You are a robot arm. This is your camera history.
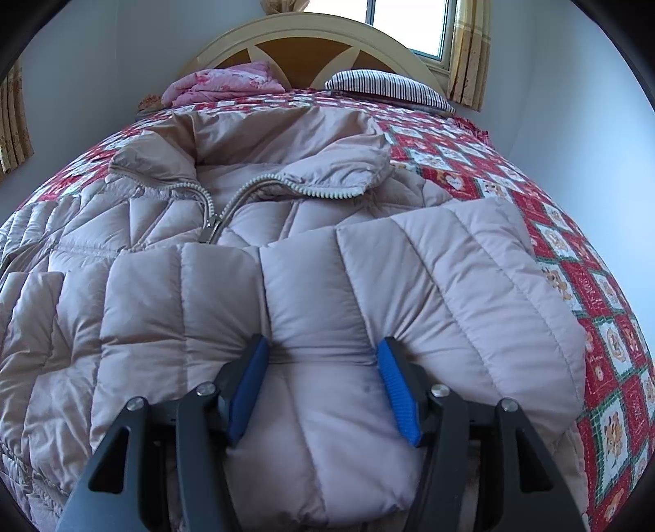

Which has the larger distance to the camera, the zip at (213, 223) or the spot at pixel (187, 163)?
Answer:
the spot at pixel (187, 163)
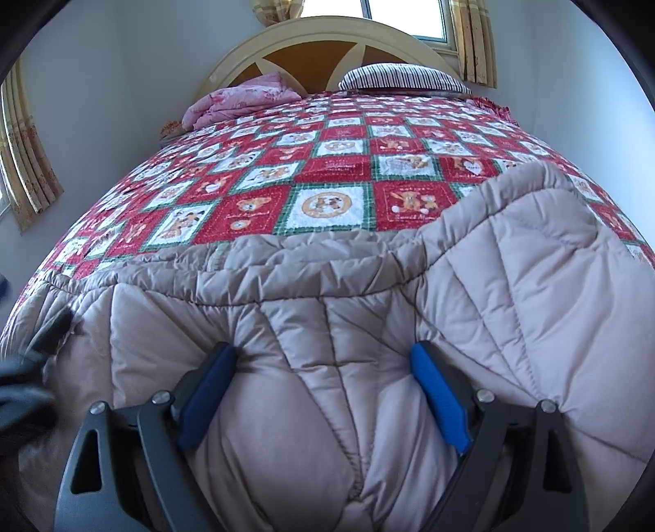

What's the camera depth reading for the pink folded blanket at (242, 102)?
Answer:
35.0 inches
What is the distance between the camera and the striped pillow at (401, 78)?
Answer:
32.1 inches
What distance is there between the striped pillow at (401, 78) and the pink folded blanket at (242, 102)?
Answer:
28.9 inches
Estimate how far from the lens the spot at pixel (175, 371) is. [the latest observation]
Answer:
3.8 inches
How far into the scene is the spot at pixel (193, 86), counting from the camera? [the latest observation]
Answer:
45.3 inches
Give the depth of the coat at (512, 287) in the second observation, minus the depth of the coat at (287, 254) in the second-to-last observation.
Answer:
-1.7 inches
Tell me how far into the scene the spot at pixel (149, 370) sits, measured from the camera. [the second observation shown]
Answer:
3.5 inches
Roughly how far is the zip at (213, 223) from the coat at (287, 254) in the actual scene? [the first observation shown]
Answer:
2.8 inches
